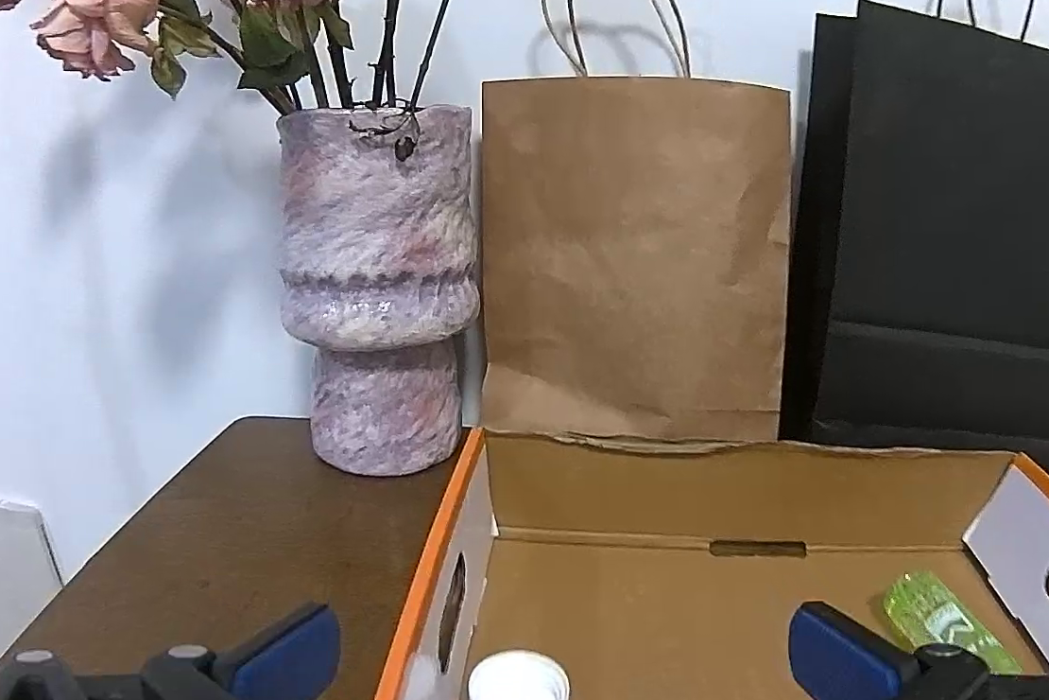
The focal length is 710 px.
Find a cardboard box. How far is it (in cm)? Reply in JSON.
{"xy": [662, 569], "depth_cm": 38.0}
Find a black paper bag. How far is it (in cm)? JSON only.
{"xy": [982, 206], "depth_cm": 36.1}
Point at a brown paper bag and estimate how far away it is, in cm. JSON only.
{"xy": [635, 202], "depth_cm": 42.9}
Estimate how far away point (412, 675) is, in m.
0.214
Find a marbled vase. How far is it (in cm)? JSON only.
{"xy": [378, 236], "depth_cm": 38.7}
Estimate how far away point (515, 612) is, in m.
0.342
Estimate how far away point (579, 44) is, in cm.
44.2
